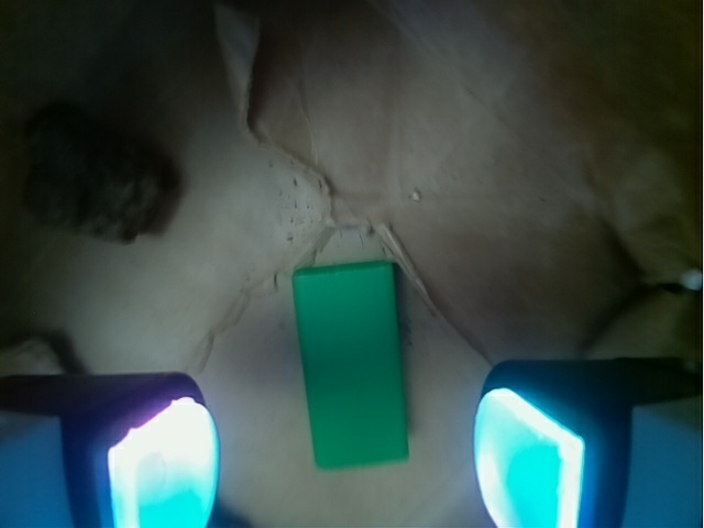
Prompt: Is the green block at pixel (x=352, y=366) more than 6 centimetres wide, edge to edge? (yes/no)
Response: No

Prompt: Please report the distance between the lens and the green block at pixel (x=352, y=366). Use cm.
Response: 10.5

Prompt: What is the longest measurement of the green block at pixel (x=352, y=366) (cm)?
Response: 6.0

